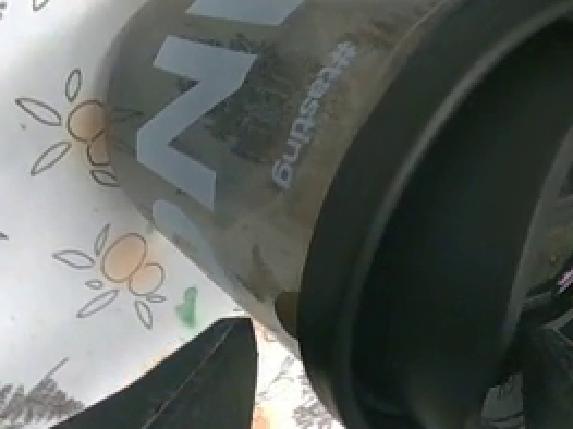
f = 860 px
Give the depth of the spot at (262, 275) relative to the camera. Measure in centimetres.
Approximately 13.9 centimetres.
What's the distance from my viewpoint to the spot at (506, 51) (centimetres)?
Approximately 11.6 centimetres.
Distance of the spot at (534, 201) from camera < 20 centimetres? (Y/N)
Y.
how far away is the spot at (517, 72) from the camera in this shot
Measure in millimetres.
Approximately 121 millimetres.
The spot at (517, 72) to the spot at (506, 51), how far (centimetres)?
Approximately 0.6 centimetres.
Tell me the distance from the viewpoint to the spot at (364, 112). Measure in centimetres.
Approximately 12.1 centimetres.
